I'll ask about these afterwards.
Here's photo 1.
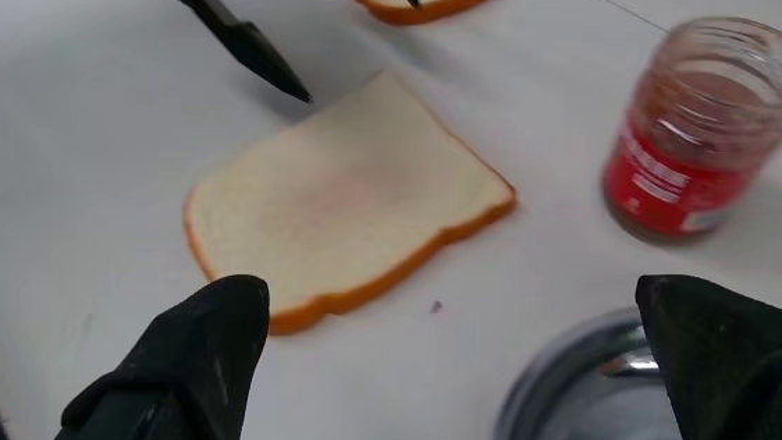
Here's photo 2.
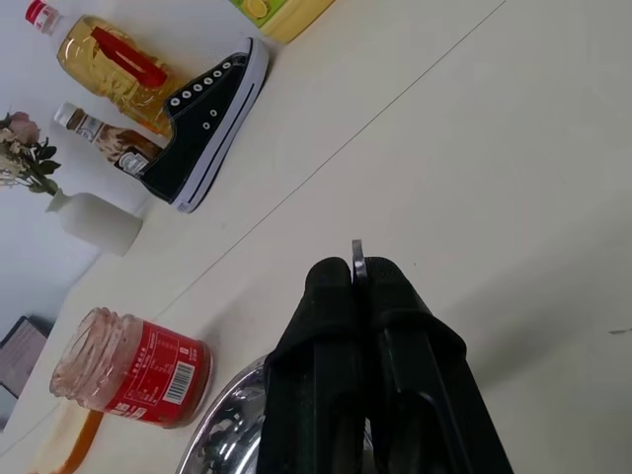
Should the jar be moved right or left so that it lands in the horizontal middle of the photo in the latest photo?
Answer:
right
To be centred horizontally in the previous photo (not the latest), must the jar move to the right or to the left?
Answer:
left
